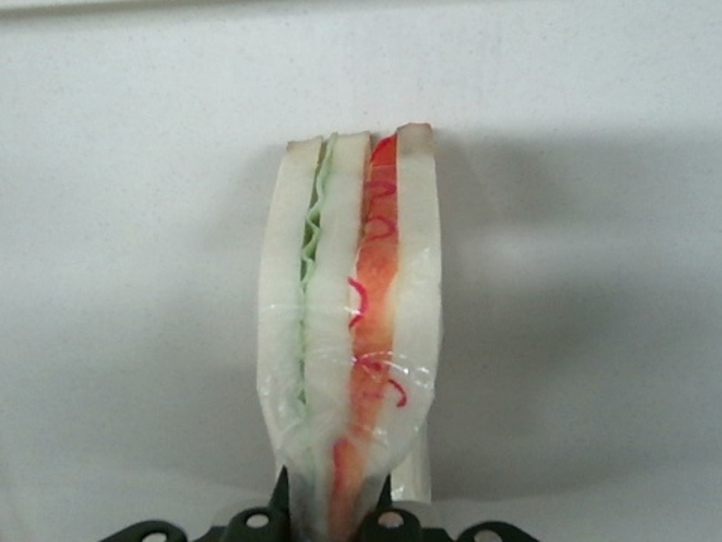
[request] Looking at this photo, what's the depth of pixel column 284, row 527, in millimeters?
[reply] roughly 115 mm
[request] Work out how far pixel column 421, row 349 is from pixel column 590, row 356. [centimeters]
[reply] roughly 11.3 cm
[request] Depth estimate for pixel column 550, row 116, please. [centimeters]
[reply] roughly 18.8 cm
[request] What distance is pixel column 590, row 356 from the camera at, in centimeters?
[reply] roughly 21.4 cm
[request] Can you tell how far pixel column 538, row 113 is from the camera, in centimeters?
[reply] roughly 18.8 cm
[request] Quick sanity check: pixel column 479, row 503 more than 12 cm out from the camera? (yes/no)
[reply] yes
